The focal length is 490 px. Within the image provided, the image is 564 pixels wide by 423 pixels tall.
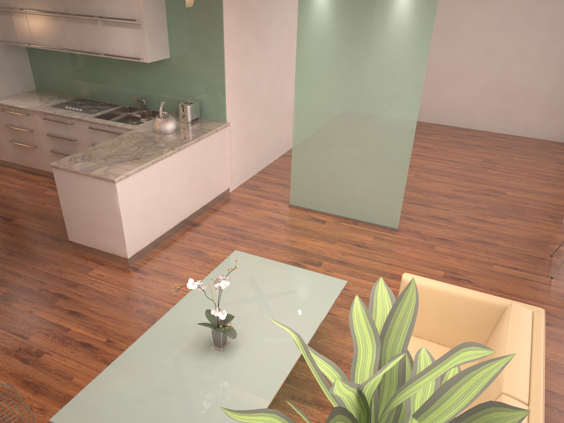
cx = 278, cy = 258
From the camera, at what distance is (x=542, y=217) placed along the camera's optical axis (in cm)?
577

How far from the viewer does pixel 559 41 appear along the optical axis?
7589 millimetres

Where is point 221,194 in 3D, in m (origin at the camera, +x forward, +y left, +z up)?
(5.92, 0.70, 0.79)

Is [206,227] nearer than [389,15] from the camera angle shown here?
No

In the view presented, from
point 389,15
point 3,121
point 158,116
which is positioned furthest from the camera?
point 3,121

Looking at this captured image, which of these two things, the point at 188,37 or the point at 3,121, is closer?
the point at 188,37

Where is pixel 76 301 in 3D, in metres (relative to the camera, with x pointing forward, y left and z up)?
(4.15, 1.73, -0.37)

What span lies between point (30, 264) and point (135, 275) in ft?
3.41

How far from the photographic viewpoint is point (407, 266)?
4764 millimetres

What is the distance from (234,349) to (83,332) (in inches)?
61.9

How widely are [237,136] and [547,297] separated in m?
3.80

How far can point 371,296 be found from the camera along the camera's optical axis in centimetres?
106

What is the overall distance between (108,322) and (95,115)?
9.66 ft

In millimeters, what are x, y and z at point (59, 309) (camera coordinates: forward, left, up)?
(4046, 1821, -425)

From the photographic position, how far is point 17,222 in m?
5.32

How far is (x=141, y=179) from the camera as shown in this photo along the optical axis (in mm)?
4470

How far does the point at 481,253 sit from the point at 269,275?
262 centimetres

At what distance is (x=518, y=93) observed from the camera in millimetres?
8164

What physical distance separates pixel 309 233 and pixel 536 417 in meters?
3.34

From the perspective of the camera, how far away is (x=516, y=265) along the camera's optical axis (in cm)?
484

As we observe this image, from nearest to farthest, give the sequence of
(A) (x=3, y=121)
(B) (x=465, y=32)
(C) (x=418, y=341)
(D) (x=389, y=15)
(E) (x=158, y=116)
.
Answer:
(C) (x=418, y=341)
(D) (x=389, y=15)
(E) (x=158, y=116)
(A) (x=3, y=121)
(B) (x=465, y=32)

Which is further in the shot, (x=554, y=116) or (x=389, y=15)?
(x=554, y=116)

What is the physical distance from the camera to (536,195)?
6.31 metres
